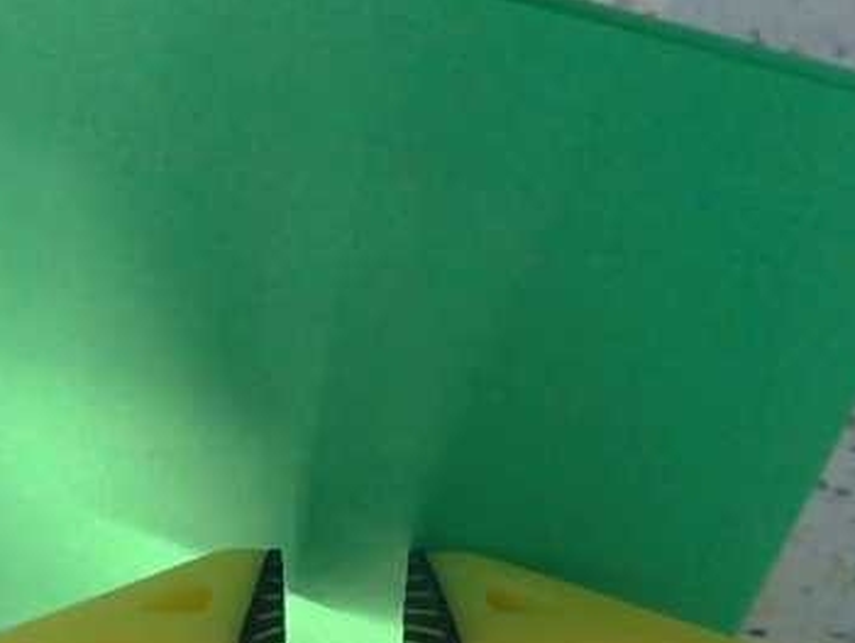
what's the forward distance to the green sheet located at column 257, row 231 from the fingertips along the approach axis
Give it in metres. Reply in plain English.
The forward offset of the green sheet located at column 257, row 231 from the gripper's fingertips along the approach axis is 0.008 metres.
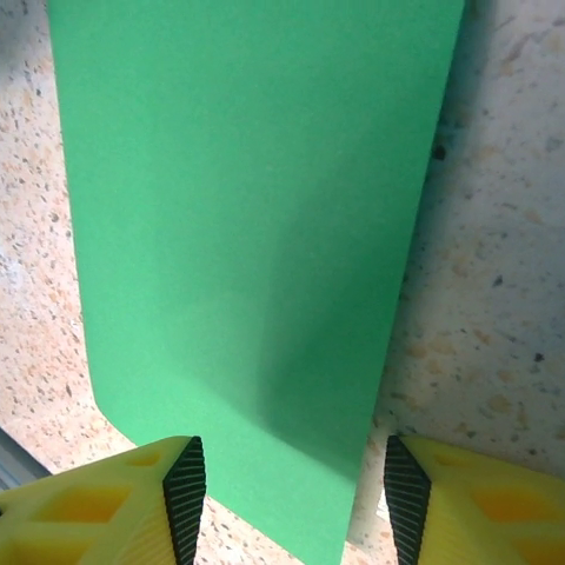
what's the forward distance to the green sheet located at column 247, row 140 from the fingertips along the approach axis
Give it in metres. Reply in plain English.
The forward offset of the green sheet located at column 247, row 140 from the gripper's fingertips along the approach axis is 0.024 metres.
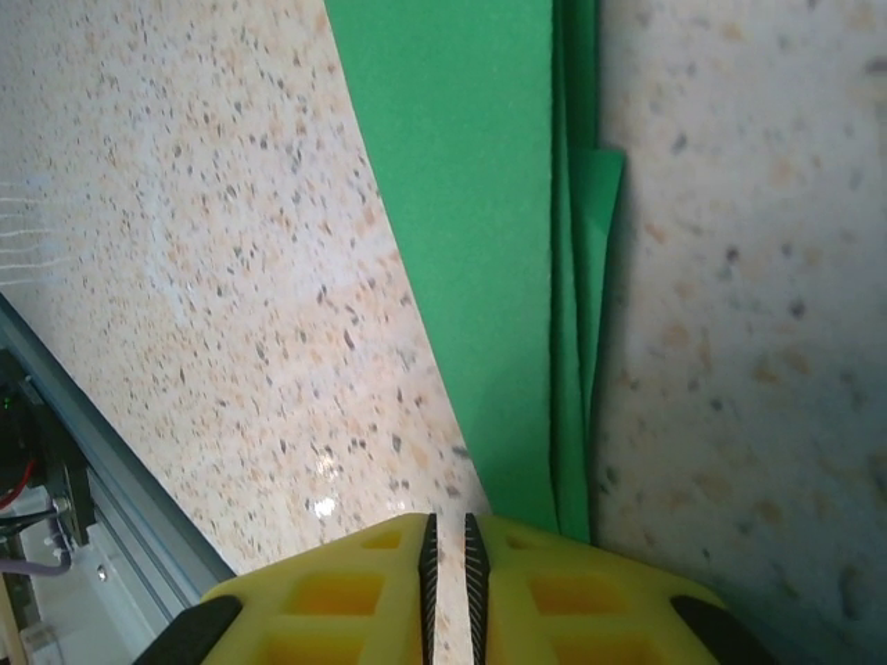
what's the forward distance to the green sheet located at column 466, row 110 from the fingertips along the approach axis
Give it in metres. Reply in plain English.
The forward offset of the green sheet located at column 466, row 110 from the gripper's fingertips along the approach axis is 0.011 metres.
